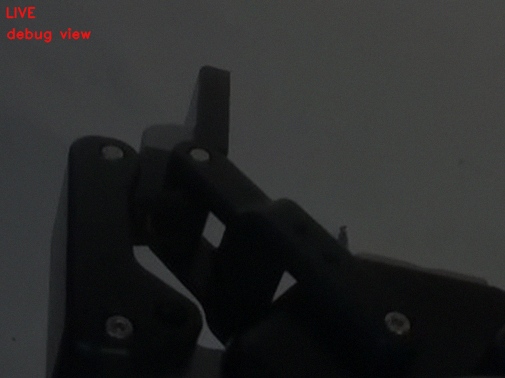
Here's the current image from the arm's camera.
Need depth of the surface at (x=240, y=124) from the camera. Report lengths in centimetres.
64.4 cm.
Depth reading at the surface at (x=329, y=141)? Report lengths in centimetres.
65.9 cm.
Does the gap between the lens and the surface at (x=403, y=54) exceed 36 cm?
Yes.
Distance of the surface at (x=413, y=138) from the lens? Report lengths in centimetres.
66.4 cm.
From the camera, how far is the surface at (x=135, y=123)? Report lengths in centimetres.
63.6 cm.
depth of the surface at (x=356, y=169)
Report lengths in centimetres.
67.7 cm.
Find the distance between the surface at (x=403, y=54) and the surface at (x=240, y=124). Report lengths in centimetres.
11.8 cm.
